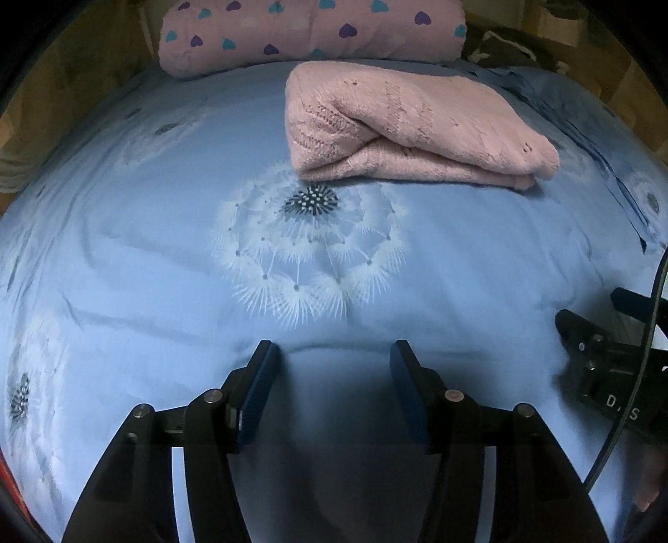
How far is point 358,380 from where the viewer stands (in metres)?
0.109

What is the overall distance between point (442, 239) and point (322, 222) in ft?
0.251

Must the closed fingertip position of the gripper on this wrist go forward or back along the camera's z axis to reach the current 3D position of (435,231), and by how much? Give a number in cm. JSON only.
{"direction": "forward", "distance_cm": 2.3}

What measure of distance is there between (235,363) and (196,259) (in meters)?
0.073

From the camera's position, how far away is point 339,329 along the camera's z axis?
12.1 cm

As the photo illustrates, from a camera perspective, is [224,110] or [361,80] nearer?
[361,80]

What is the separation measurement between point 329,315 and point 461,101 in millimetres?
238

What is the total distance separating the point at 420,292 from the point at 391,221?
5.2cm

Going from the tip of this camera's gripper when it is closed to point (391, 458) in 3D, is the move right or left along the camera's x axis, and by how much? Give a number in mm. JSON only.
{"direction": "right", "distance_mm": 25}

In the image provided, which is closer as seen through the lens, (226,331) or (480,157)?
(226,331)

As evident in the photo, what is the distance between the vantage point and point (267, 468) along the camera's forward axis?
0.285 feet

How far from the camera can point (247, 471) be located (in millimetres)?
85

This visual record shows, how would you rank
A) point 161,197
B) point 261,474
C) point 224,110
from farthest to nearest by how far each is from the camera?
1. point 224,110
2. point 161,197
3. point 261,474

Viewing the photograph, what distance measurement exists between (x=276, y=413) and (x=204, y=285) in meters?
0.082

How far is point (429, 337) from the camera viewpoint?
0.119m

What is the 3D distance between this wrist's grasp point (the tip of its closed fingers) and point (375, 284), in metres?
0.039

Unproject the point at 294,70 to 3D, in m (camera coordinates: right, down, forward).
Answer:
(-0.034, -0.179, 0.165)

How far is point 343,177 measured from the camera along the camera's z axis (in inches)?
7.16

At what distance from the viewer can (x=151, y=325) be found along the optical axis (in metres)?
0.123

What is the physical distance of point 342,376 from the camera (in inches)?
4.34

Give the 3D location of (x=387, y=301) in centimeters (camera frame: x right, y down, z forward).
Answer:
(2.7, 1.2, 12.9)

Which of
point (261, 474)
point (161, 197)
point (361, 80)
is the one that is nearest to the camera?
point (261, 474)

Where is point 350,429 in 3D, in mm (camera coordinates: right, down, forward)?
(7, 65, 98)

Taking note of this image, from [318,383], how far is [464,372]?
71 millimetres

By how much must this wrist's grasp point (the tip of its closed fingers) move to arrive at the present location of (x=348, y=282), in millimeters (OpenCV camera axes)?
(8, -33, 5)

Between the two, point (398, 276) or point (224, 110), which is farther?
point (224, 110)

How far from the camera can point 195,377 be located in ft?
0.354
